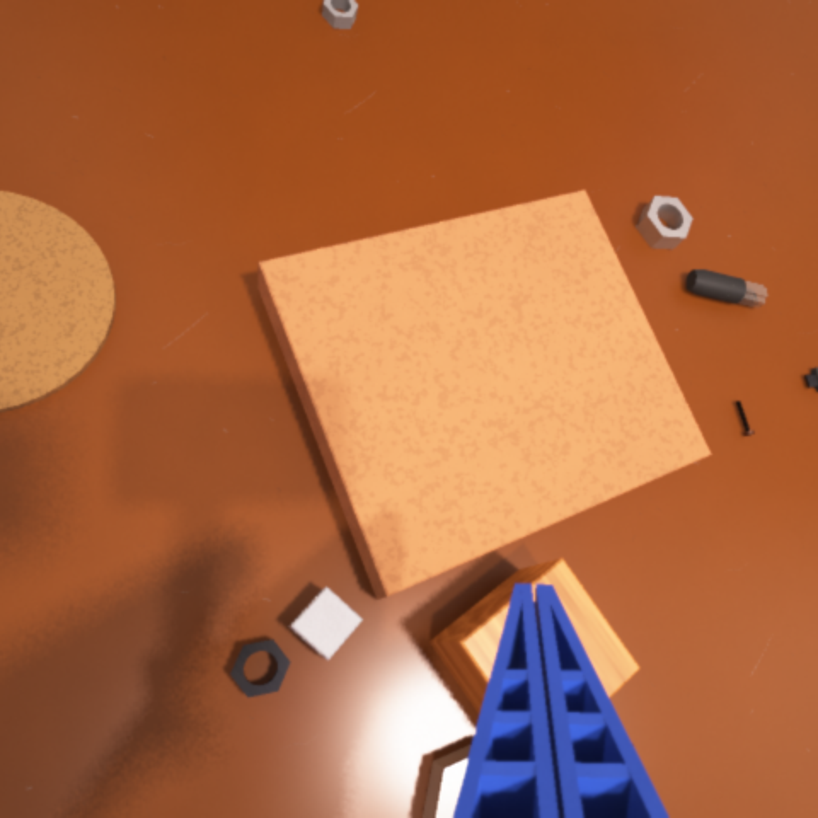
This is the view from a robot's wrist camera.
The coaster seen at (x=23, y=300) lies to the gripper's left.
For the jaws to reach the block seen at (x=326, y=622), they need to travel 7.2 cm left, 9.3 cm down and 11.9 cm forward.
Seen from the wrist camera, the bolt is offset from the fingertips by 13.0 cm right.
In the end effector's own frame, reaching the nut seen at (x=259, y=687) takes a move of 9.6 cm left, 11.3 cm down and 10.6 cm forward.
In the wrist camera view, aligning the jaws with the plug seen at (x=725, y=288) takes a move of 12.3 cm right and 0.3 cm up.
